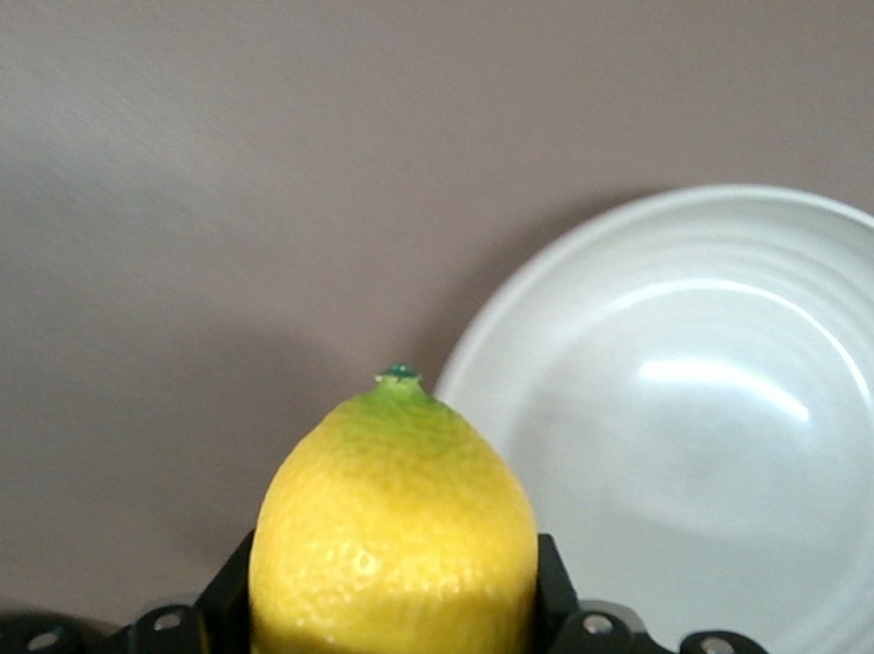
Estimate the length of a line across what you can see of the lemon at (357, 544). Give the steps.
True size ≈ 5.6 cm
Opposite edges: (254, 544), (535, 544)
Apparent size = 535 - 254 = 281 px
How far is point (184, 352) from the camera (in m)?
0.212
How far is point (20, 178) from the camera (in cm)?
20.4
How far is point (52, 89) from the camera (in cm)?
20.2
